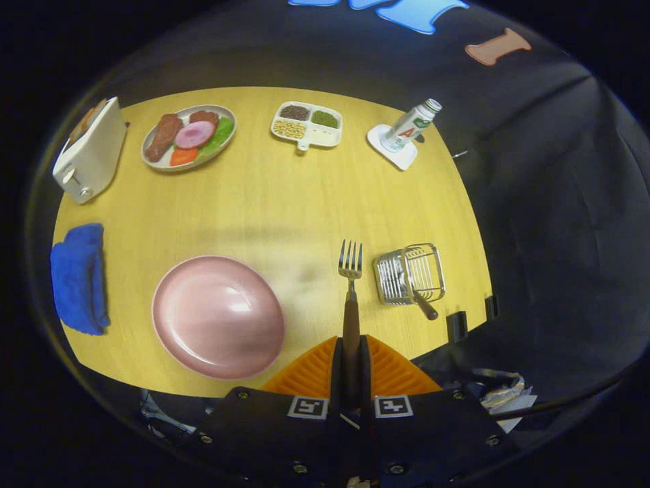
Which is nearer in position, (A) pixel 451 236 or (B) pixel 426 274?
(B) pixel 426 274

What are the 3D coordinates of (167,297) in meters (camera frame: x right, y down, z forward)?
(-0.245, 0.087, 0.268)

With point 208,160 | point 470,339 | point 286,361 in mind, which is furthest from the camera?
point 470,339

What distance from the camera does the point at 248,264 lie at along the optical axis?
1.126 feet

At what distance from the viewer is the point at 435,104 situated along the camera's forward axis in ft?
1.16

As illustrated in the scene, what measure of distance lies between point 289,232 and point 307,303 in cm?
14.3

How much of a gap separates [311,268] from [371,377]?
0.969ft

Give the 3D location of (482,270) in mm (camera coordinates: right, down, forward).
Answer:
(459, 85, 530)

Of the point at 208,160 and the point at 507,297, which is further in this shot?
the point at 507,297

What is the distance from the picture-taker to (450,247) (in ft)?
1.66

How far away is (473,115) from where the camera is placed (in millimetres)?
584

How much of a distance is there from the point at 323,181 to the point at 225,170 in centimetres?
19.9

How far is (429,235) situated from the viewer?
491 mm

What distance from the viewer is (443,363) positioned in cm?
119.7

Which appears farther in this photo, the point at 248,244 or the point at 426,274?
the point at 426,274

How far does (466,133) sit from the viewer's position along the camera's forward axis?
2.305 ft

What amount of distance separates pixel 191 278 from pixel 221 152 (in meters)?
0.29

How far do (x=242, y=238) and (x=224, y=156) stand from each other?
205 mm

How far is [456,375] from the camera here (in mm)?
1051

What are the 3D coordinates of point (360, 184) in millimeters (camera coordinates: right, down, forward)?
(75, -151, 465)

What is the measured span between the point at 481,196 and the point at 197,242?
99.1 centimetres

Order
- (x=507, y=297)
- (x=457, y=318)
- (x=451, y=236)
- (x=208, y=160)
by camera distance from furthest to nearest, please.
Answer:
(x=507, y=297)
(x=451, y=236)
(x=457, y=318)
(x=208, y=160)

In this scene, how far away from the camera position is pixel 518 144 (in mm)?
528
